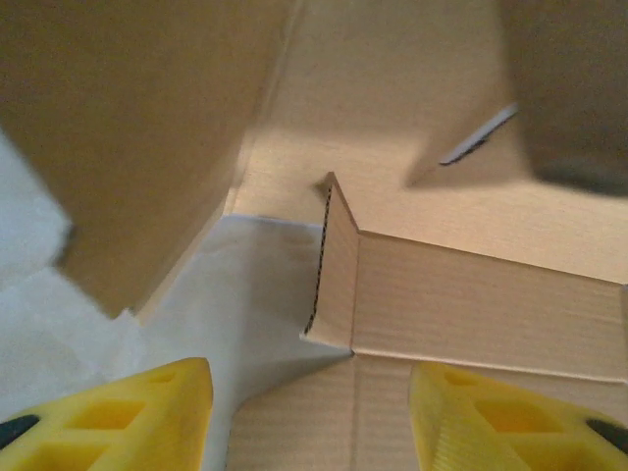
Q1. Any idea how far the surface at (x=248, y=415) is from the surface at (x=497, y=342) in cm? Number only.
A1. 11.1

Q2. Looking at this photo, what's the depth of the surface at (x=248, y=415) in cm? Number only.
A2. 13.1

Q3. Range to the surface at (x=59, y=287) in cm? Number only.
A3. 12.5

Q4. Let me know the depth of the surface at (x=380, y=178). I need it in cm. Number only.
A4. 12.1

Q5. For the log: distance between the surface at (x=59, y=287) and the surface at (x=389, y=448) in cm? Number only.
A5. 12.9

